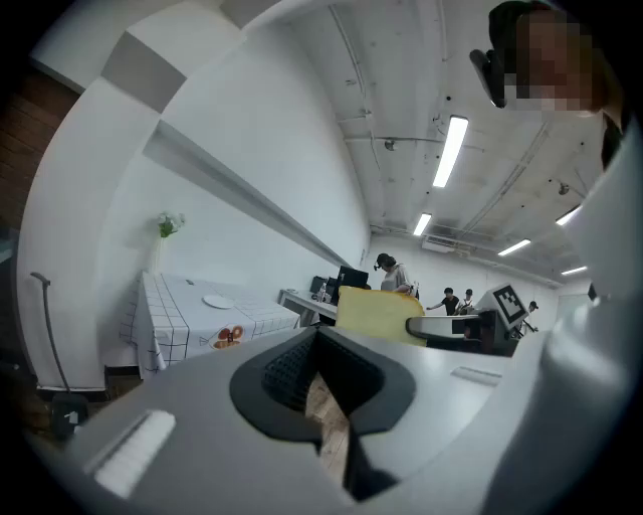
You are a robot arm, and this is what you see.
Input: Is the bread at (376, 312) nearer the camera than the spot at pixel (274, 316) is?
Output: Yes
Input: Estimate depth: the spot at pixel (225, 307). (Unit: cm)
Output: It's roughly 61.4 cm from the lens.
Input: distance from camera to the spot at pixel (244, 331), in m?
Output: The spot at pixel (244, 331) sits about 0.556 m away.
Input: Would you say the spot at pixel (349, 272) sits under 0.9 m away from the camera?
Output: No
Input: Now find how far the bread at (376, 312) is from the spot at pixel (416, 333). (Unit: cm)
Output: Best guess: 6.1 cm.
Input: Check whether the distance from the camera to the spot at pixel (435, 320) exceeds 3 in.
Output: Yes
